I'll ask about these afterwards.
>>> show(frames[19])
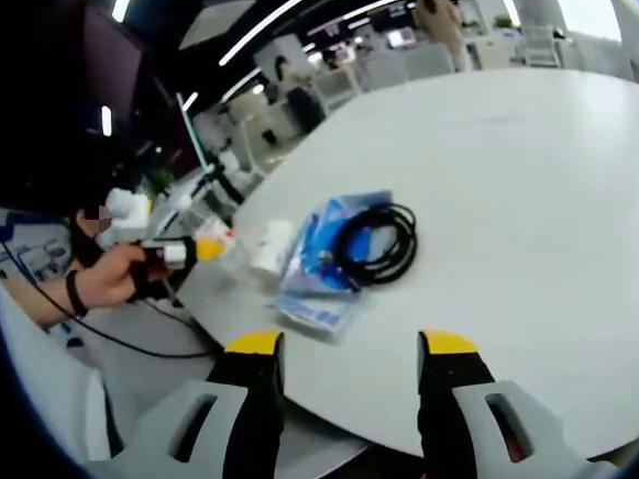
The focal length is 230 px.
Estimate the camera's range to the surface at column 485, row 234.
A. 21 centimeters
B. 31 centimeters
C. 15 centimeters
A. 21 centimeters
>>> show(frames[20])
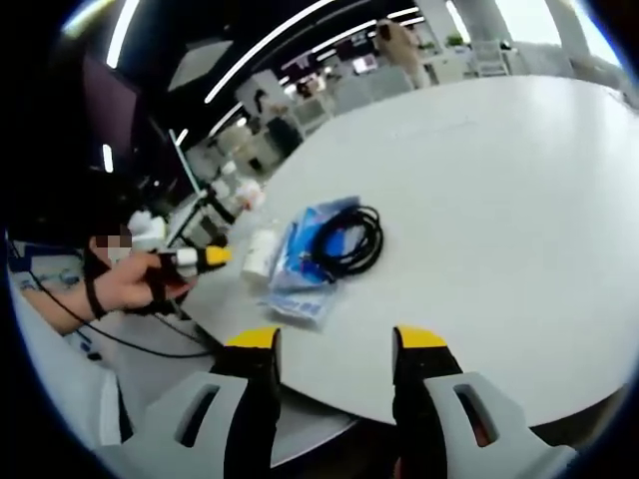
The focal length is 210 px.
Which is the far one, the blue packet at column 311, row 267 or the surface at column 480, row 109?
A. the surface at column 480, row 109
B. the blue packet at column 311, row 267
A. the surface at column 480, row 109
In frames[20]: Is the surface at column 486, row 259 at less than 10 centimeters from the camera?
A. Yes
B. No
B. No
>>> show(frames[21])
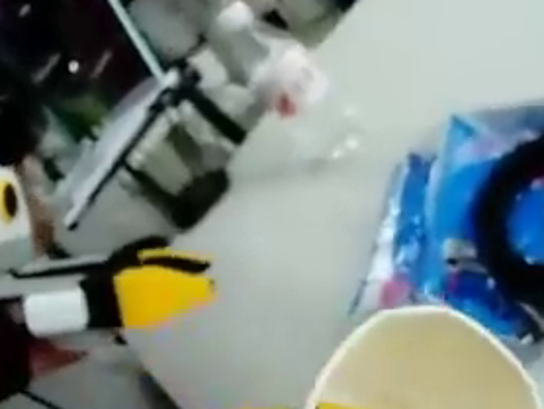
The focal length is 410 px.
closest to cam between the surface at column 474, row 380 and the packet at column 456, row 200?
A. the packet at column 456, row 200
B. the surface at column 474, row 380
B. the surface at column 474, row 380
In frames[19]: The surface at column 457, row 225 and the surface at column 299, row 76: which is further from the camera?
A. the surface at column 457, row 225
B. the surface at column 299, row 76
B. the surface at column 299, row 76
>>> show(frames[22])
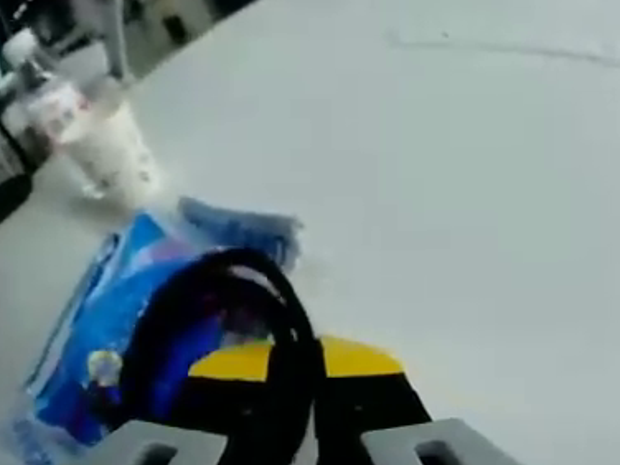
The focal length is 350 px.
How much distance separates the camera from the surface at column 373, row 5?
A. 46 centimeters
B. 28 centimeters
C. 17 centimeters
A. 46 centimeters
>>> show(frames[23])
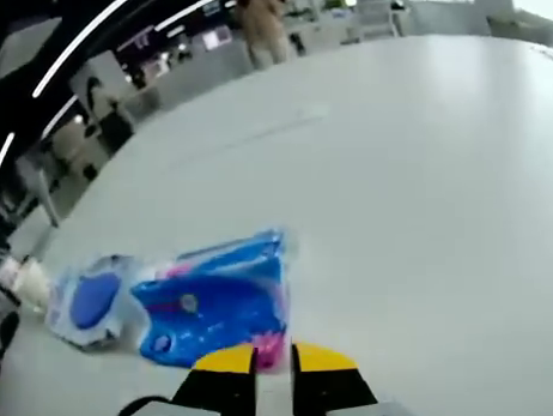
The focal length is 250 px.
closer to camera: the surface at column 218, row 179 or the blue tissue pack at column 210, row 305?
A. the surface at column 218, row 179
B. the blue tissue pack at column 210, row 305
B. the blue tissue pack at column 210, row 305
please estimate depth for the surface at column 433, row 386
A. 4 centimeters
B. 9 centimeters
B. 9 centimeters
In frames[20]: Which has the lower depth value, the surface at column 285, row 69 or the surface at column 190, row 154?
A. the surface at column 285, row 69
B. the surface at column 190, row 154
A. the surface at column 285, row 69
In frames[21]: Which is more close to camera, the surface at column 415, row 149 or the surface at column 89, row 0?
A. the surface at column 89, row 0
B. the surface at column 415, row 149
B. the surface at column 415, row 149
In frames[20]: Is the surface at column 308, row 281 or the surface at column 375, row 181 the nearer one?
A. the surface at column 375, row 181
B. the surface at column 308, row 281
B. the surface at column 308, row 281
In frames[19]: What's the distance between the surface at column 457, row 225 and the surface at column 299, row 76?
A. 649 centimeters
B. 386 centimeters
B. 386 centimeters
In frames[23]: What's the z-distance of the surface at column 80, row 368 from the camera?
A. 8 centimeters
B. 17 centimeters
B. 17 centimeters
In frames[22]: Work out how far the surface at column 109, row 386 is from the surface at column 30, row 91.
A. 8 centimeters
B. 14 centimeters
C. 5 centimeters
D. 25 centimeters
D. 25 centimeters
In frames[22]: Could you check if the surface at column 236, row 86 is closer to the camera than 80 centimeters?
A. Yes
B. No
A. Yes
